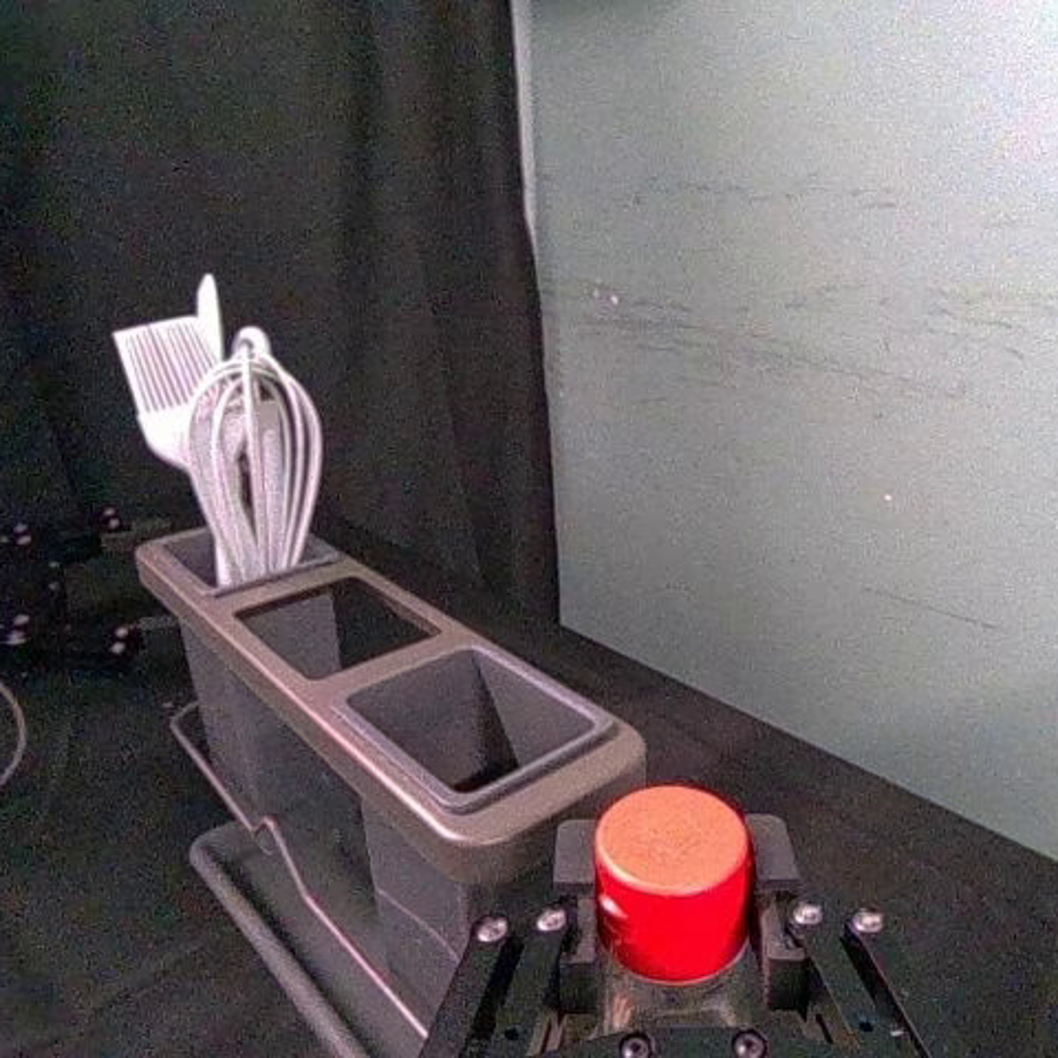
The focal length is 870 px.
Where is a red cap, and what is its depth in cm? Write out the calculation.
Pixel: (673, 869)
Edge pixels: (672, 785), (672, 979)
Apparent size = 979 - 785 = 194 px
Actual size ≈ 3.0 cm
Depth = focal length · actual size / apparent size = 870 · 3.0 / 194 = 13.5 cm
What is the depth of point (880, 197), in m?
0.68
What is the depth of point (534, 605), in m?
1.09
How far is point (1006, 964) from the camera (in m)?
0.35
